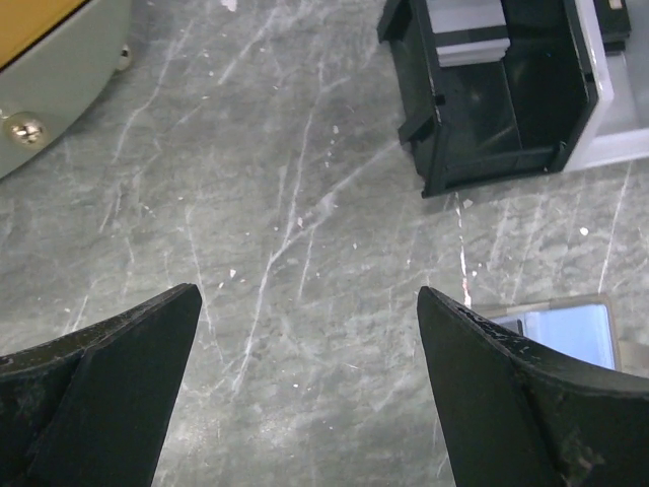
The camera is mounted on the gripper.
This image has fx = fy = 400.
**depth of the point at [473, 14]
(in m) Digits only.**
0.331

**Estimate how far the point at [297, 451] lies from the point at [432, 248] in the physical scene. (in m) Digits only.**
0.198

**How far away from the viewer does the point at [432, 248] sit, in m? Digits only.**
0.335

**Tell me the depth offset from the point at [172, 380] to the point at [297, 451]. (in m) Digits only.**
0.188

**I want to know how far the point at [314, 260] is from the camera. (in m) Digits only.**
0.323

